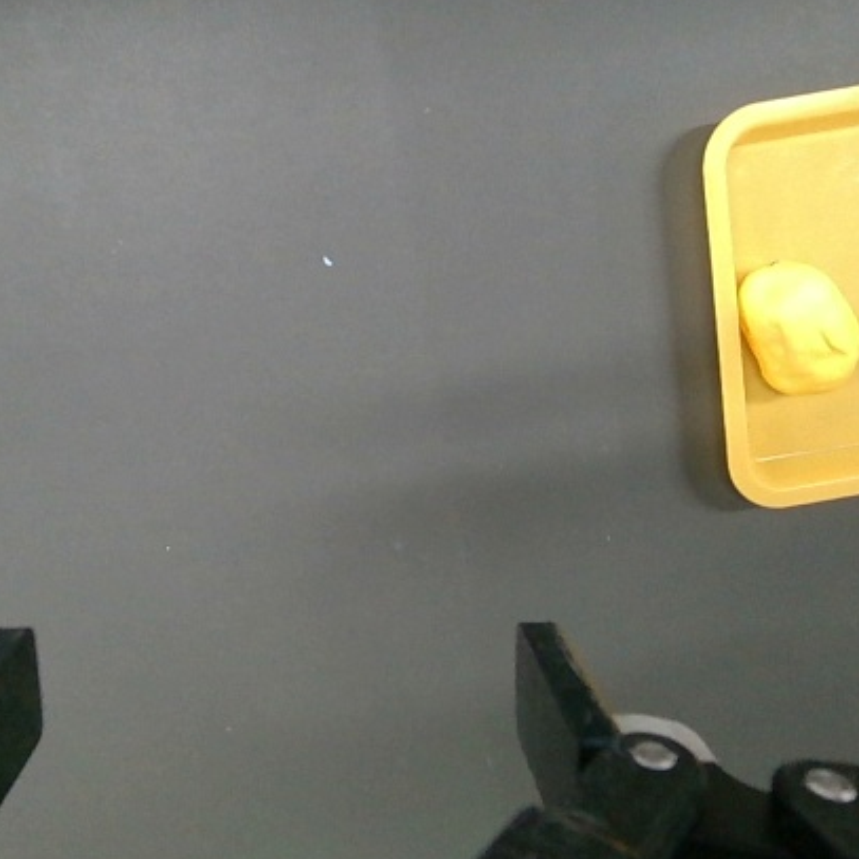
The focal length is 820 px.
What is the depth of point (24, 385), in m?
0.539
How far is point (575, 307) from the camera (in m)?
0.538
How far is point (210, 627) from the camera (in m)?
0.570
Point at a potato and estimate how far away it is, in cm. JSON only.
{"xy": [800, 328], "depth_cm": 49.2}
